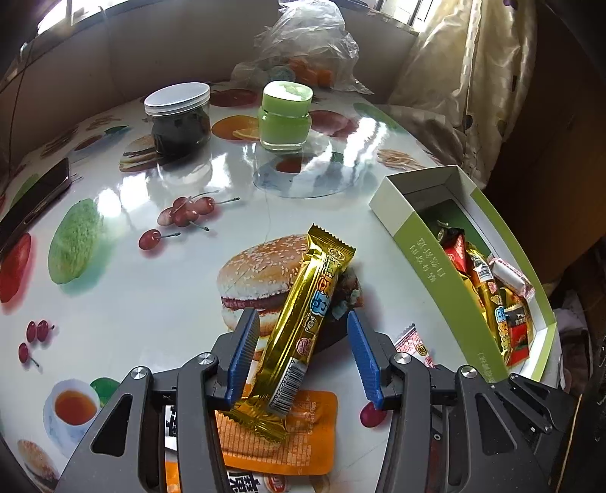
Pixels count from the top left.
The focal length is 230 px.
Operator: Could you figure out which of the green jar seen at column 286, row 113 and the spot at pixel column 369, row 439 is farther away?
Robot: The green jar seen at column 286, row 113.
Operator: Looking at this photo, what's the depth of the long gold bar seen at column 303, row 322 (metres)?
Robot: 0.115 metres.
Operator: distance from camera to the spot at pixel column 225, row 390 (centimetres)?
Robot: 6.7 centimetres.
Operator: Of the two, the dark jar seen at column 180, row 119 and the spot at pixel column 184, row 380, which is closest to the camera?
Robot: The spot at pixel column 184, row 380.
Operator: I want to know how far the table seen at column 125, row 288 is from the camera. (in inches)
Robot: 4.9 inches.
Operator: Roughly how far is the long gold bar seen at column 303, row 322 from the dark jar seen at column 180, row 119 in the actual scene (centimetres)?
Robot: 20.8 centimetres.
